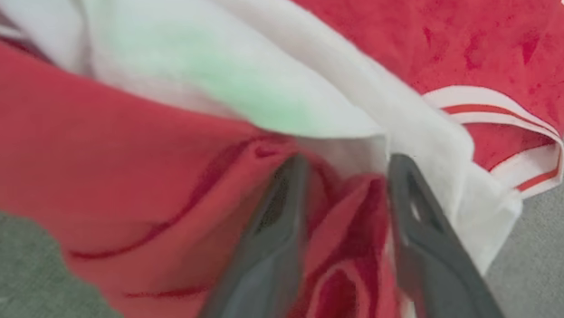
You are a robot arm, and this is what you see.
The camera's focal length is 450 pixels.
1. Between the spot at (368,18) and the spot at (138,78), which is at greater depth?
the spot at (368,18)
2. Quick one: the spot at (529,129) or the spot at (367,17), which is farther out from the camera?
the spot at (529,129)
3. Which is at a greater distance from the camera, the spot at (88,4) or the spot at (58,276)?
the spot at (58,276)
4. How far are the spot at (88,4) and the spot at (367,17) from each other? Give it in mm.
around 83 mm
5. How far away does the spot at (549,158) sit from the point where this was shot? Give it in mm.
around 201 mm
